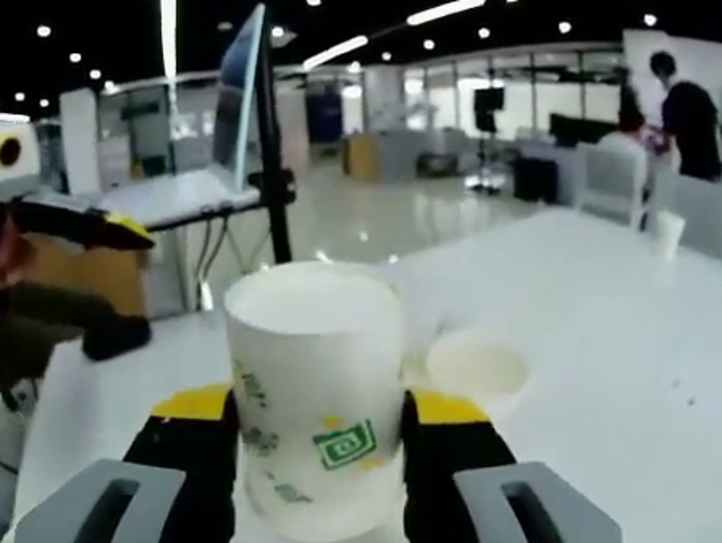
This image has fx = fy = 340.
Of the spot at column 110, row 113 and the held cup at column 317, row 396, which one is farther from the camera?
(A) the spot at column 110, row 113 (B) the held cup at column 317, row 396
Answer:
A
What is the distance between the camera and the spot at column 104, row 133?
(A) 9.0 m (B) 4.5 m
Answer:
B
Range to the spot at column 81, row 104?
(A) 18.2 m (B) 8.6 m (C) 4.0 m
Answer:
C
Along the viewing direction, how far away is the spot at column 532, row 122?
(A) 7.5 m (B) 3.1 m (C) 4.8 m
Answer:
C
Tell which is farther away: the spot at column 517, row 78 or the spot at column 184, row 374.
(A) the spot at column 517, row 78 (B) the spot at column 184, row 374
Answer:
A
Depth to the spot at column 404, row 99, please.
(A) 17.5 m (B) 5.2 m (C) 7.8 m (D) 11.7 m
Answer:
B
